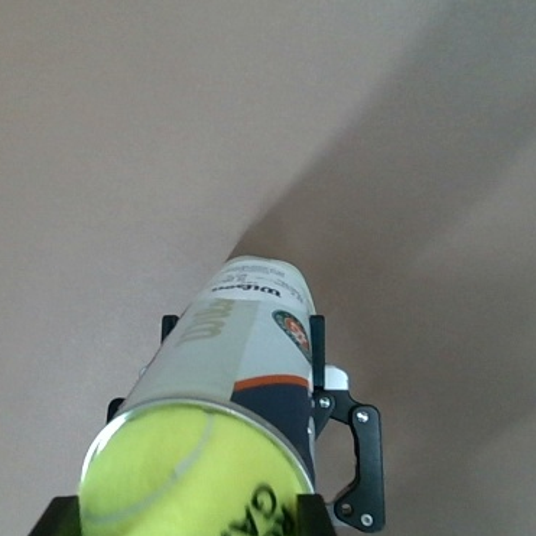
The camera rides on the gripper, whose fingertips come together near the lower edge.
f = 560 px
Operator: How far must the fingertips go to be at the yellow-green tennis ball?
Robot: 3 centimeters
